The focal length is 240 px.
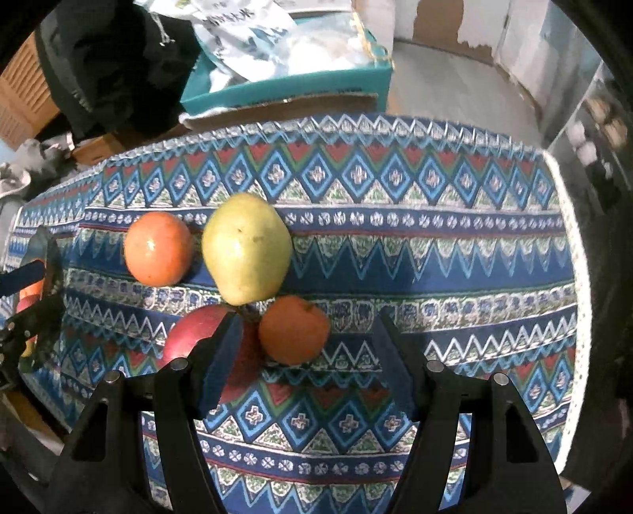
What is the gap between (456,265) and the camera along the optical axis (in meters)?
0.18

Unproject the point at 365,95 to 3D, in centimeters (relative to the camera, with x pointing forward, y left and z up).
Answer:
(32.4, -9.5, 25.9)

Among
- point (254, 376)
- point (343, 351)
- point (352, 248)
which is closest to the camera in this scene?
point (254, 376)

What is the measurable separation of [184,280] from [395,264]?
7.22 inches

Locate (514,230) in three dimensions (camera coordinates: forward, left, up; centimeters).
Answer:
(17.2, -20.2, 2.5)

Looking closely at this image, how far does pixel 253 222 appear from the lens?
0.15 m

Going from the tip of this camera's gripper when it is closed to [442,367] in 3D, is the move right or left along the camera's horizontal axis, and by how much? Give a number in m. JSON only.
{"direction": "right", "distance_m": 0.048}

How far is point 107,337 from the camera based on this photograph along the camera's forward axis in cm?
18.1

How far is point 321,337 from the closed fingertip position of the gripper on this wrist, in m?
0.02

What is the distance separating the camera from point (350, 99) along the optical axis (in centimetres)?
33.8

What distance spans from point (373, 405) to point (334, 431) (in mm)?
36

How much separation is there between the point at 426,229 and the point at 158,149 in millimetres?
301

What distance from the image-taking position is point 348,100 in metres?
0.34

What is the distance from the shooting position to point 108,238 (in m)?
0.21

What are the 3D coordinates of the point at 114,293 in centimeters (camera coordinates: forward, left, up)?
(19.6, 20.0, -4.0)

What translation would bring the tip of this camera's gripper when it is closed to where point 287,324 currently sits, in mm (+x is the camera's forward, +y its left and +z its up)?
(16, 13, -5)

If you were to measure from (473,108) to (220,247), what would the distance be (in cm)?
112.4

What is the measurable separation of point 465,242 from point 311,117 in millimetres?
185

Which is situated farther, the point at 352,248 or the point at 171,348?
the point at 352,248

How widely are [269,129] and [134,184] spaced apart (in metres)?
0.17

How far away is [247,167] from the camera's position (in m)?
0.21

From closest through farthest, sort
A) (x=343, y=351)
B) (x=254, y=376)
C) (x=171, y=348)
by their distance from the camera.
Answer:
(x=171, y=348) < (x=254, y=376) < (x=343, y=351)

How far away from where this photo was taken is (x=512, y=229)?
173 mm

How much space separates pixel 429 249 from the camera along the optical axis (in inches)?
7.35

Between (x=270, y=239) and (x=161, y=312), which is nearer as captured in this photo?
(x=270, y=239)

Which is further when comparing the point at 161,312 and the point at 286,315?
the point at 161,312

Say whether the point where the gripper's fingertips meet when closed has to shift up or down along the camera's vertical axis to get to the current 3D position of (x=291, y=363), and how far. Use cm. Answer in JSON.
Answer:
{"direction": "down", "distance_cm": 3.4}
